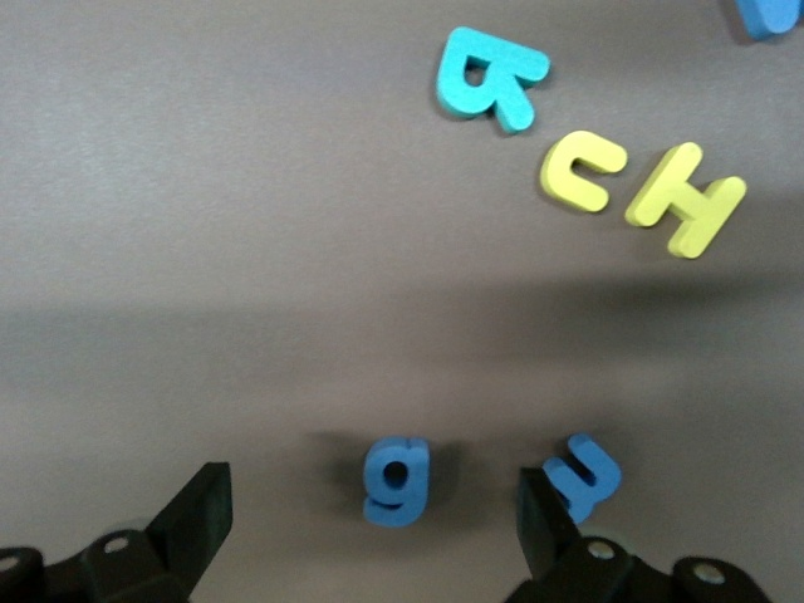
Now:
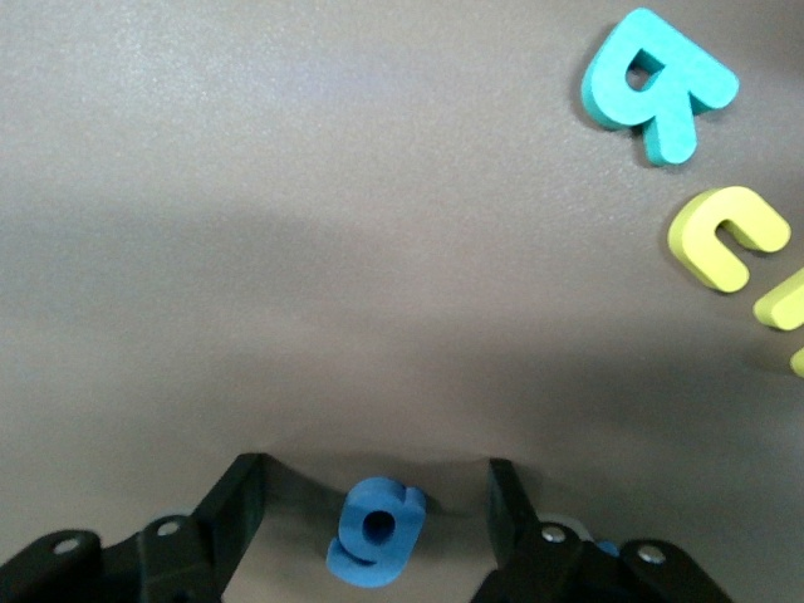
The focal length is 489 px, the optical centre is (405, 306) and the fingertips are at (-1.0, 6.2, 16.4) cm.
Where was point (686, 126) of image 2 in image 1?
[521, 100]
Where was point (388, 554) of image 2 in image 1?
[410, 496]
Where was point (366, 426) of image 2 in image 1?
[364, 400]
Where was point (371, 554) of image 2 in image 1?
[396, 498]
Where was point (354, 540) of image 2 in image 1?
[380, 491]
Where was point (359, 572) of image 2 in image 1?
[392, 516]
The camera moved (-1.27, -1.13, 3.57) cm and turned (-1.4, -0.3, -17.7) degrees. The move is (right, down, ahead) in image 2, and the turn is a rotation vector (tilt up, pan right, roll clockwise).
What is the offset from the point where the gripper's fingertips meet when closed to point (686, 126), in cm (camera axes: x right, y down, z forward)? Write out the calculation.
Same point in image 1: (521, 100)
Lens distortion: small
With the camera's turn undone = (521, 100) rotated by (1.4, 0.3, 17.7) degrees = (584, 132)
Disparity in x = 584 - 686 = -102 px
Pixels from centre = 584 - 405 = 179 px
Depth = (focal length * move right - pixels from centre * move ahead) / disparity = (489 * (-1.27) - 179 * 3.57) / (-102) = (-621.03 - 639.03) / (-102) = -1260.06 / (-102) = 12.4 cm
Right of the camera = (x - centre x) * depth / focal length = (686 - 405) * 12.4 / 489 = 7.1 cm
Down from the camera = (y - centre y) * depth / focal length = (126 - 306) * 12.4 / 489 = -4.6 cm
Offset = (right, down, depth) - fingertips = (7.1, -4.6, 12.4) - (-1.0, 6.2, 16.4) = (8.1, -10.8, -4.0) cm
Would closing now pinch that exact spot? no
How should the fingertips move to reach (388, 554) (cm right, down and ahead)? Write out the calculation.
Same point in image 1: (410, 496)
Lens distortion: small
With the camera's turn undone = (410, 496) rotated by (1.4, 0.3, 17.7) degrees = (357, 476)
Disparity in y = 476 - 554 = -78 px
Pixels from centre = 476 - 306 = 170 px
Depth = (focal length * move down - pixels from centre * move ahead) / disparity = (489 * (-1.13) - 170 * 3.57) / (-78) = (-552.57 - 606.9) / (-78) = -1159.47 / (-78) = 14.9 cm
Right of the camera = (x - centre x) * depth / focal length = (388 - 405) * 14.9 / 489 = -0.5 cm
Down from the camera = (y - centre y) * depth / focal length = (554 - 306) * 14.9 / 489 = 7.6 cm
Offset = (right, down, depth) - fingertips = (-0.5, 7.6, 14.9) - (-1.0, 6.2, 16.4) = (0.5, 1.4, -1.5) cm
Would closing now pinch that exact spot? maybe
